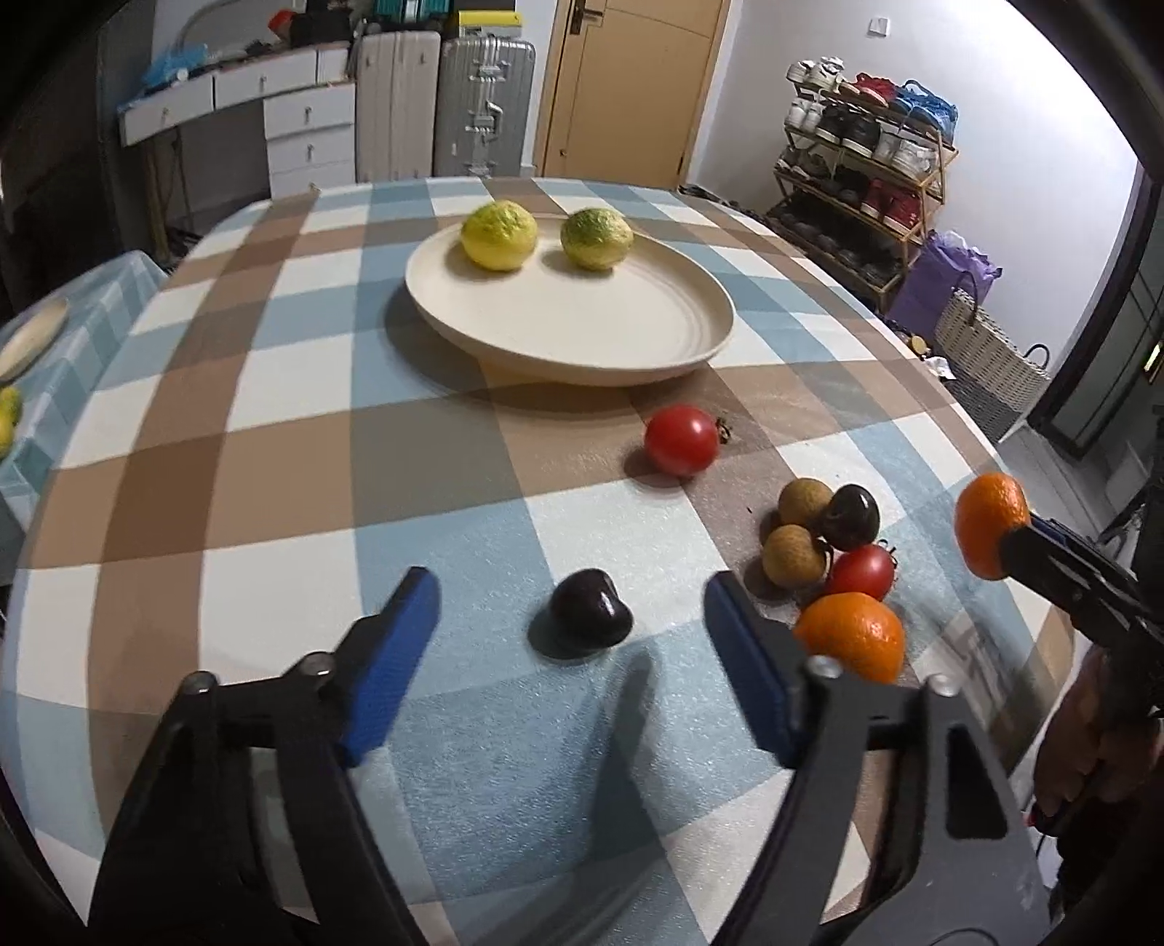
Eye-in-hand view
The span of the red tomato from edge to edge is 0.031m.
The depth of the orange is 0.109m.
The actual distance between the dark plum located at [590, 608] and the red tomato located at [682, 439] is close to 0.080m.
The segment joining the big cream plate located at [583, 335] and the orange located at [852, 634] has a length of 0.200m.
